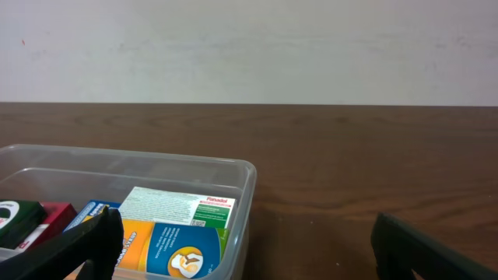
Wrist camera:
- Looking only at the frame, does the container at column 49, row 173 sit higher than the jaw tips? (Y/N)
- Y
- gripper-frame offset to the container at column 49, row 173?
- left: 252 mm, down: 101 mm, forward: 197 mm
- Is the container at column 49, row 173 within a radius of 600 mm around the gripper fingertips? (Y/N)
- Y
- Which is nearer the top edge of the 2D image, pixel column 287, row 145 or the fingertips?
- pixel column 287, row 145
